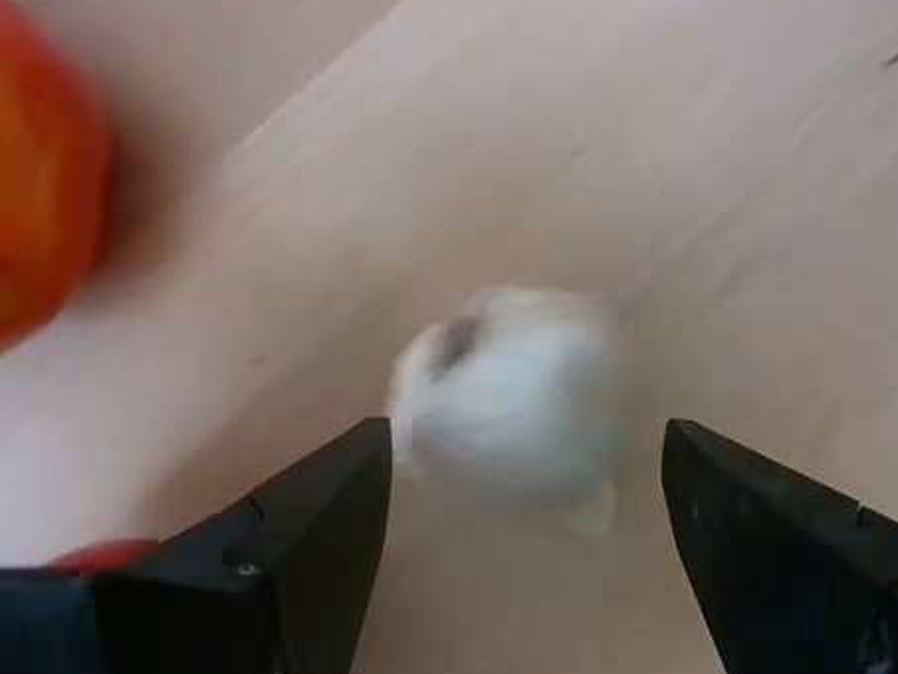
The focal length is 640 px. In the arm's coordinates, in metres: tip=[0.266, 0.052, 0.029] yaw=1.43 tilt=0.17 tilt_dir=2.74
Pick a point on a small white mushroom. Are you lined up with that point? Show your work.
Small white mushroom: at (516, 403)
Where the gripper would land: (489, 396)
Offset right in the image ≈ 0.006 m
Offset up in the image ≈ -0.001 m
Image right, in the arm's axes = (cos(yaw), sin(yaw)) = (cos(1.43), sin(1.43)) = (0.140, 0.990)
Image up, in the arm's axes = (-sin(yaw), cos(yaw)) = (-0.990, 0.140)
Move = offset right × image right + offset up × image up = 0.006 × (0.140, 0.990) + (-0.001) × (-0.990, 0.140) = (0.002, 0.006) m
New position = tip + move = (0.266, 0.052) + (0.002, 0.006) = (0.268, 0.058) m
Distance to move = √(0.002² + 0.006²) = 0.006 m
Lined up (within 0.02 m)? 0.006 < 0.02, so yes
